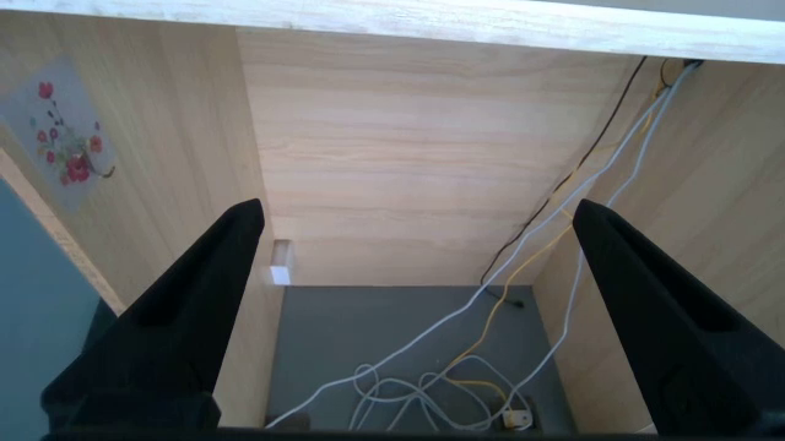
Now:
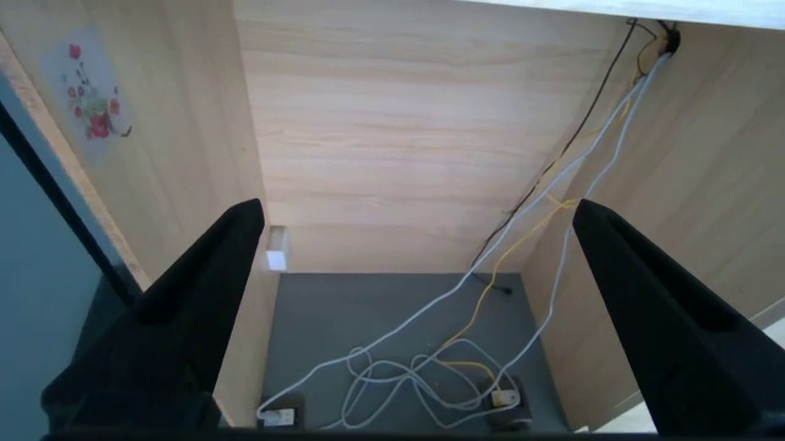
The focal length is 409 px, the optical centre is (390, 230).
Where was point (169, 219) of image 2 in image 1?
[162, 255]
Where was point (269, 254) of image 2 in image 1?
[272, 269]
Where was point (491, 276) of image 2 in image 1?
[503, 290]
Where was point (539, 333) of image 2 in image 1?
[553, 351]
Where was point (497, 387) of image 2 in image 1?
[508, 408]
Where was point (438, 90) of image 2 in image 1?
[448, 102]
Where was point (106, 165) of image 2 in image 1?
[85, 210]
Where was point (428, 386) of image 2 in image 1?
[437, 406]
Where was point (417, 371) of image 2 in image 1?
[425, 390]
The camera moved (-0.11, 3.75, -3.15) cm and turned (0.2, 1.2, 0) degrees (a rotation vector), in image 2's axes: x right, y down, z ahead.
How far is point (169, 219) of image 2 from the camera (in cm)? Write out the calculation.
Same point in image 1: (162, 255)
Lens distortion: small
With the camera's turn undone = (162, 255) rotated by (-0.2, -1.2, 0) degrees = (151, 257)
Parallax in y = 257 - 219 = 38 px
Pixels from centre = 257 - 230 = 27 px
Depth = (focal length × move down - pixels from centre × move ahead) / parallax = (409 × 3.75 - 27 × (-3.15)) / 38 = (1533.75 - (-85.05)) / 38 = 1618.8 / 38 = 42.6 cm
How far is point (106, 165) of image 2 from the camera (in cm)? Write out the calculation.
Same point in image 1: (85, 210)
Lens distortion: small
With the camera's turn undone = (85, 210) rotated by (-0.2, -1.2, 0) degrees = (72, 211)
Parallax in y = 211 - 165 = 46 px
Pixels from centre = 211 - 230 = -19 px
Depth = (focal length × move down - pixels from centre × move ahead) / parallax = (409 × 3.75 - (-19) × (-3.15)) / 46 = (1533.75 - 59.85) / 46 = 1473.9 / 46 = 32.0 cm
